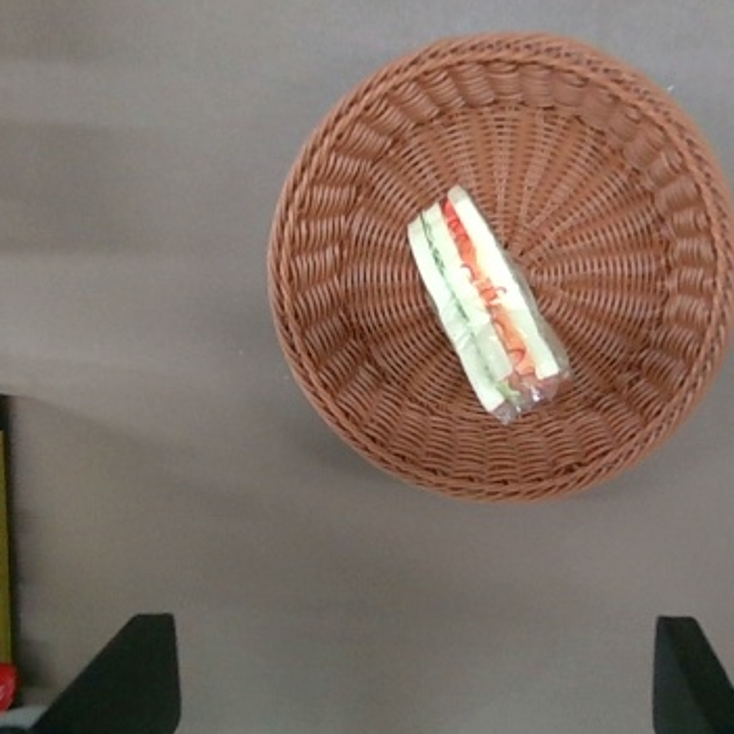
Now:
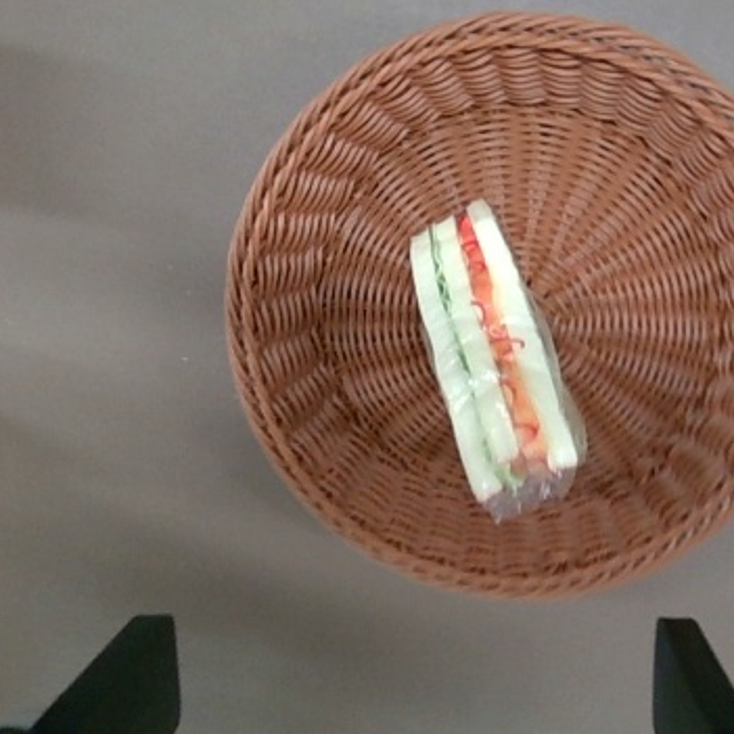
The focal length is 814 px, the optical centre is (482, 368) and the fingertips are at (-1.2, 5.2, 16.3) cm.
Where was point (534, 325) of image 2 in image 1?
[511, 274]
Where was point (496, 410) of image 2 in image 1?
[491, 342]
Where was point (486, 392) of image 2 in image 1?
[481, 330]
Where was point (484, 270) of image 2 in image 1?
[467, 239]
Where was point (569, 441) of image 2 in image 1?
[551, 356]
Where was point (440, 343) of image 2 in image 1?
[441, 301]
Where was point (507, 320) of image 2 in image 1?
[490, 274]
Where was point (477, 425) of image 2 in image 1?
[479, 355]
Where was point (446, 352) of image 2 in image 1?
[447, 306]
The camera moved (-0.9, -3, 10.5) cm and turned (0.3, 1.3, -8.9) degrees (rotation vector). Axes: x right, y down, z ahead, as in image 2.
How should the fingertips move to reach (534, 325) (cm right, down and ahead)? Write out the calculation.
Match in image 1: (511, 274)
Lens distortion: small
Corrected for the turn = (511, 274) rotated by (-0.3, -1.3, 8.9) degrees = (506, 283)
Disparity in y = 283 - 325 = -42 px
Pixels from centre = 283 - 368 = -85 px
Depth = (focal length · move down - pixels from centre · move ahead) / disparity = (814 · (-3) - (-85) · 10.5) / (-42) = (-2442 - (-892.5)) / (-42) = -1549.5 / (-42) = 36.9 cm
Right of the camera = (x - centre x) · depth / focal length = (534 - 482) · 36.9 / 814 = 2.4 cm
Down from the camera = (y - centre y) · depth / focal length = (325 - 368) · 36.9 / 814 = -1.9 cm
Offset = (right, down, depth) - fingertips = (2.4, -1.9, 36.9) - (-1.2, 5.2, 16.3) = (3.6, -7.1, 20.6) cm
If I closed now, would that point be between the fingertips? no
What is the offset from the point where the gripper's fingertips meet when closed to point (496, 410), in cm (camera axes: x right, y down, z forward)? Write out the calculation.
Match in image 1: (491, 342)
Lens distortion: small
Corrected for the turn = (491, 342) rotated by (-0.3, -1.3, 8.9) degrees = (476, 347)
Disparity in y = 347 - 410 = -63 px
Pixels from centre = 347 - 368 = -21 px
Depth = (focal length · move down - pixels from centre · move ahead) / disparity = (814 · (-3) - (-21) · 10.5) / (-63) = (-2442 - (-220.5)) / (-63) = -2221.5 / (-63) = 35.3 cm
Right of the camera = (x - centre x) · depth / focal length = (496 - 482) · 35.3 / 814 = 0.6 cm
Down from the camera = (y - centre y) · depth / focal length = (410 - 368) · 35.3 / 814 = 1.8 cm
Offset = (right, down, depth) - fingertips = (0.6, 1.8, 35.3) - (-1.2, 5.2, 16.3) = (1.8, -3.4, 19.0) cm
If I closed now, would that point be between the fingertips? no
